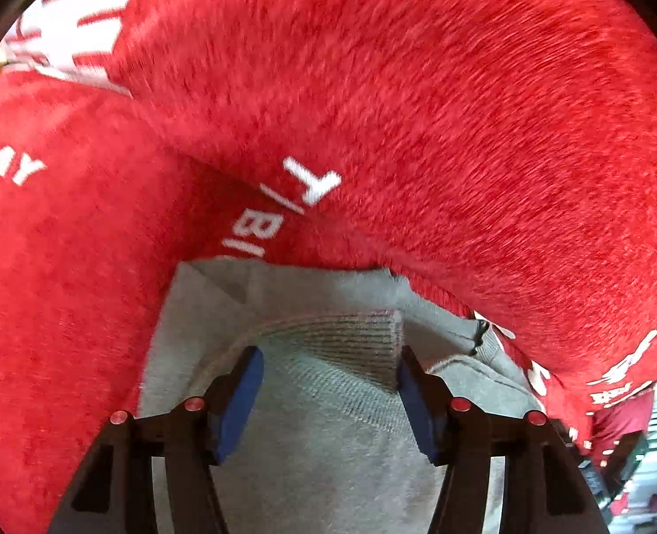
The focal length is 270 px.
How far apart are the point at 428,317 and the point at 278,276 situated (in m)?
0.12

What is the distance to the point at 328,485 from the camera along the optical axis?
116mm

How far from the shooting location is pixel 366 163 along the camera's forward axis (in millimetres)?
135

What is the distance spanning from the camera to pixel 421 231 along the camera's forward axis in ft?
0.50

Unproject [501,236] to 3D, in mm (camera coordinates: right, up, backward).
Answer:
(102, 19, -135)

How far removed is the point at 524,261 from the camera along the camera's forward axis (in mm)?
141

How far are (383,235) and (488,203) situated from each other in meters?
0.07

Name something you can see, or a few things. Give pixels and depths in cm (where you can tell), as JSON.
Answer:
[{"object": "ribbed cuff", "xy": [352, 336]}, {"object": "red cloth", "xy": [457, 112], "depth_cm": 10.0}, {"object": "grey garment", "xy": [325, 455], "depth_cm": 12.3}]

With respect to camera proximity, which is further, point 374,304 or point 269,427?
point 374,304

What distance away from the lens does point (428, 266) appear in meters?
0.17

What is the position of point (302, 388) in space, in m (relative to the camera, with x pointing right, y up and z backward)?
(-0.014, -0.067, -0.138)

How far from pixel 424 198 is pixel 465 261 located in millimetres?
51

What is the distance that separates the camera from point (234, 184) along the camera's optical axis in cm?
18.9

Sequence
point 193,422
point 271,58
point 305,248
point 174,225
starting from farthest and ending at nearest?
point 305,248 → point 174,225 → point 271,58 → point 193,422

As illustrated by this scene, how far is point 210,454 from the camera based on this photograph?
57mm

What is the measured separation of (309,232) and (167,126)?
13.8 centimetres

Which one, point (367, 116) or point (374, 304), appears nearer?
point (367, 116)

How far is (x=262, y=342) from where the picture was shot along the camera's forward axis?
0.454 feet
